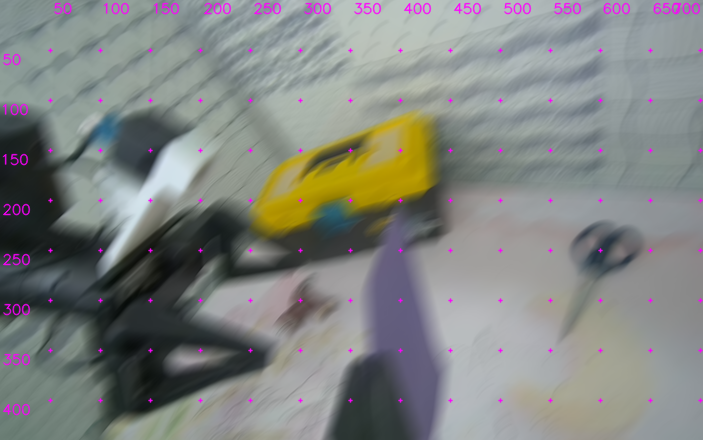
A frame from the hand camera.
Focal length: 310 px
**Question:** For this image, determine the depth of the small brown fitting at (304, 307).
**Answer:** Around 0.611m.

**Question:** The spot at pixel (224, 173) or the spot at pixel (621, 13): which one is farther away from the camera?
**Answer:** The spot at pixel (224, 173).

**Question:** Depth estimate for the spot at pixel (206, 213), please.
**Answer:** Around 0.268m.

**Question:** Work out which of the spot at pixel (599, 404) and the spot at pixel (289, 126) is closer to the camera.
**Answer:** The spot at pixel (599, 404).

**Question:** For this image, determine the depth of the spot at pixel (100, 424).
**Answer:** Around 0.711m.

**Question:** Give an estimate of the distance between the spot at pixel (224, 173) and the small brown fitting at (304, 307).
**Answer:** Around 0.469m.

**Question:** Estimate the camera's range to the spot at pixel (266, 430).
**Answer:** Around 0.510m.

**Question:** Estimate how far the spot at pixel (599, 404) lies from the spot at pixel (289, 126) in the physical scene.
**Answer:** Around 0.847m.

